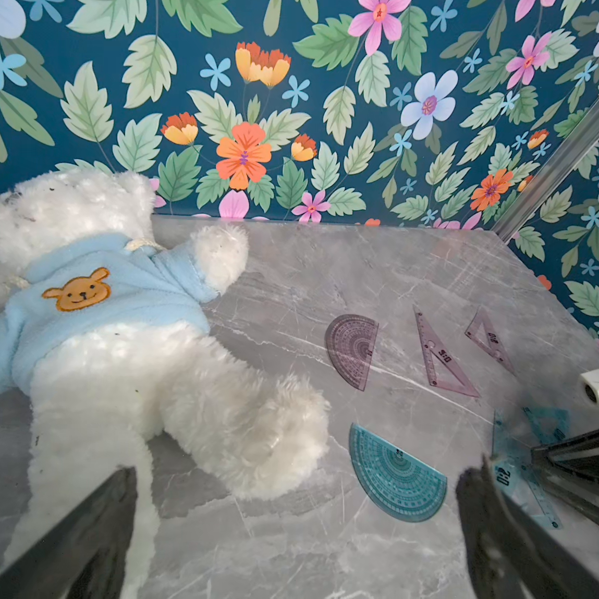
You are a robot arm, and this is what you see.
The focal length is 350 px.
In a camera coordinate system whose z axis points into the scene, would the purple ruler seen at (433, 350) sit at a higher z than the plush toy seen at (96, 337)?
yes
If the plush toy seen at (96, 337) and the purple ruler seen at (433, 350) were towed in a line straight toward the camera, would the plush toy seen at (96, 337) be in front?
yes
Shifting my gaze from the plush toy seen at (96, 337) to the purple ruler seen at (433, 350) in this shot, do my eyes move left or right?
right
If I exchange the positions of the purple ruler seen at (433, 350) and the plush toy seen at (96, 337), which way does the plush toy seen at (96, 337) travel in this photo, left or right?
right
